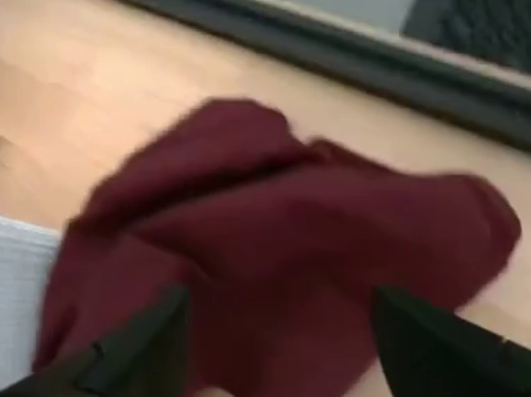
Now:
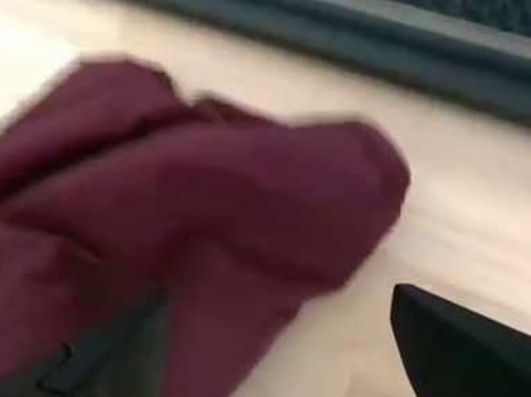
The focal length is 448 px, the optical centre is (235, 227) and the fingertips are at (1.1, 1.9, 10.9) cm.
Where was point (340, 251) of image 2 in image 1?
[443, 294]
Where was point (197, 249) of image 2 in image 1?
[307, 277]
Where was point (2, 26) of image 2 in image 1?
[135, 63]
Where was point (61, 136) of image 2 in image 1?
[190, 166]
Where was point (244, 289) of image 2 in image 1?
[347, 318]
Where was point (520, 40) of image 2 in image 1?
out of view
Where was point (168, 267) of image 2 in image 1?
[279, 291]
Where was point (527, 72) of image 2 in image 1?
out of view
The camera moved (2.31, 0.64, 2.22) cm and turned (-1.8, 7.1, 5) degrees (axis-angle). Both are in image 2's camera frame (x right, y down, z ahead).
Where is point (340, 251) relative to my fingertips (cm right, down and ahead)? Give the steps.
Match in image 1: (443, 294)
Lens distortion: small
Corrected for the turn = (443, 294) rotated by (1.8, -7.1, -5) degrees = (382, 262)
Disparity in x = 382 − 340 = 42 px
Pixels from centre = 382 − 235 = 147 px
Depth = (focal length × move right − pixels from centre × move ahead) ÷ disparity = (448 × 2.31 − 147 × 2.22) ÷ 42 = (1034.88 − 326.34) ÷ 42 = 708.54 ÷ 42 = 16.9 cm
Right of the camera = (x − centre x) × depth ÷ focal length = (340 − 235) × 16.9 ÷ 448 = 4.0 cm
Down from the camera = (y − centre y) × depth ÷ focal length = (251 − 227) × 16.9 ÷ 448 = 0.9 cm
Offset = (right, down, depth) − fingertips = (4.0, 0.9, 16.9) − (1.1, 1.9, 10.9) = (2.9, -1.0, 6.0) cm
Would closing now pinch that exact spot? no
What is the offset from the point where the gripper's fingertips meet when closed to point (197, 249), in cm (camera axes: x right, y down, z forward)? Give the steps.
Match in image 1: (307, 277)
Lens distortion: small
Corrected for the turn = (307, 277) rotated by (1.8, -7.1, -5) degrees = (254, 258)
Disparity in x = 254 − 197 = 57 px
Pixels from centre = 254 − 235 = 19 px
Depth = (focal length × move right − pixels from centre × move ahead) ÷ disparity = (448 × 2.31 − 19 × 2.22) ÷ 57 = (1034.88 − 42.18) ÷ 57 = 992.7 ÷ 57 = 17.4 cm
Right of the camera = (x − centre x) × depth ÷ focal length = (197 − 235) × 17.4 ÷ 448 = -1.5 cm
Down from the camera = (y − centre y) × depth ÷ focal length = (249 − 227) × 17.4 ÷ 448 = 0.9 cm
Offset = (right, down, depth) − fingertips = (-1.5, 0.9, 17.4) − (1.1, 1.9, 10.9) = (-2.6, -1.0, 6.5) cm
Would closing now pinch that exact spot? no
